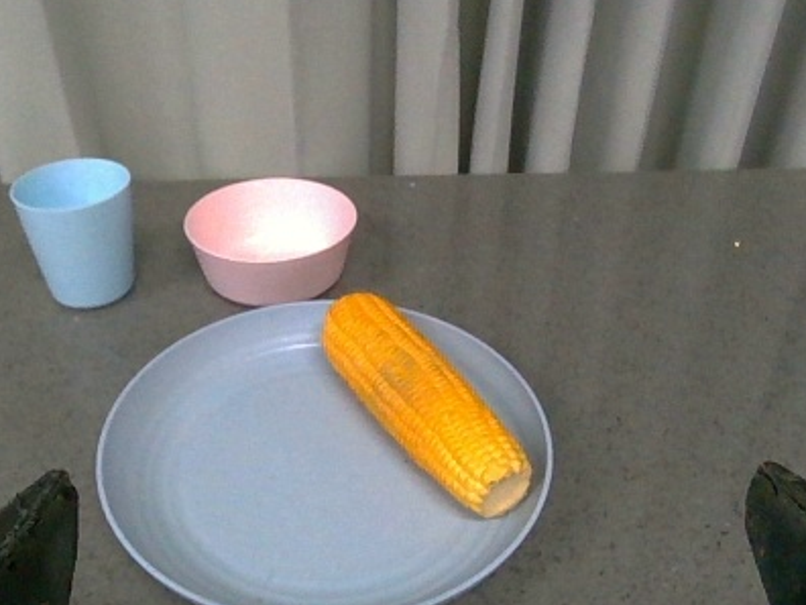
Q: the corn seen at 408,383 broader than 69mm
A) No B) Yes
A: A
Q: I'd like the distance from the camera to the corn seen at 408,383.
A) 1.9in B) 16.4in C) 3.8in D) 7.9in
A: B
